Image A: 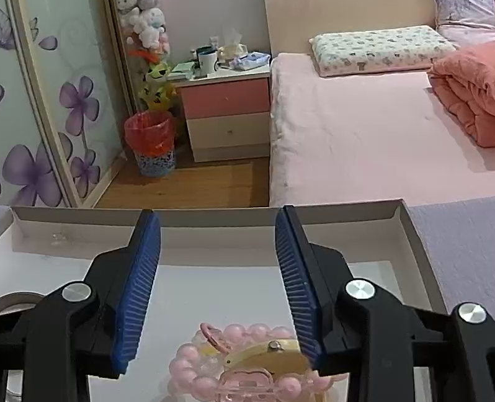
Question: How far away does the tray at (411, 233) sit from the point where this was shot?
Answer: 235 mm.

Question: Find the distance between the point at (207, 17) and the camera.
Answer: 1934 mm.

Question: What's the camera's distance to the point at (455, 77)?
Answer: 1090 mm.

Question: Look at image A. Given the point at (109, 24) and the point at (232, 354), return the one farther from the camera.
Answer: The point at (109, 24).

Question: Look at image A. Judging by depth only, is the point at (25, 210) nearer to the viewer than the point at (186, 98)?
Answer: Yes.

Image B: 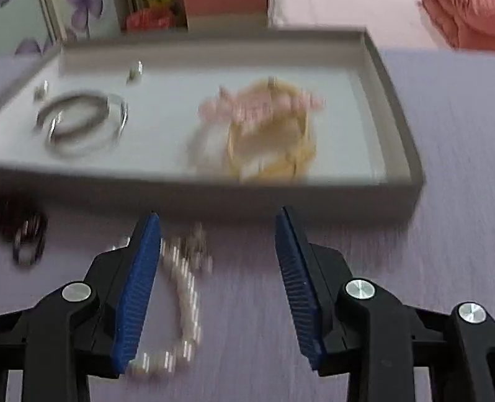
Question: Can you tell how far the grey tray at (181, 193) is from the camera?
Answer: 201 mm.

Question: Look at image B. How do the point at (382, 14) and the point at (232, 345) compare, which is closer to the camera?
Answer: The point at (232, 345).

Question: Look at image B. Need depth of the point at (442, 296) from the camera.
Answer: 172 mm.

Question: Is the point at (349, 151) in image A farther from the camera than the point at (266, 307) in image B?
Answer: Yes.

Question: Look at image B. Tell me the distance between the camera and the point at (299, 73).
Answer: 334 mm.

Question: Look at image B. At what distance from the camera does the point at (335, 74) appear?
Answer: 329 mm.

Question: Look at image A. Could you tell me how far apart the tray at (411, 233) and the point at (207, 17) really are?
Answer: 2013 mm.

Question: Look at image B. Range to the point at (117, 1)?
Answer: 1900 mm.

